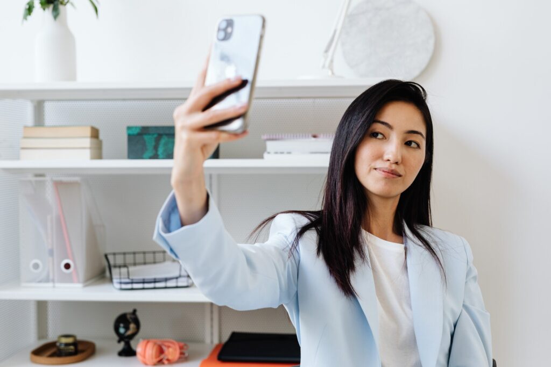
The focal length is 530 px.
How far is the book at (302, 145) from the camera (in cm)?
169.2
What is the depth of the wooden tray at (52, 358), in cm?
188.3
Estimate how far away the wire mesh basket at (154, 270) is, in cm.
190.5
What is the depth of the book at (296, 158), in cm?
167.6
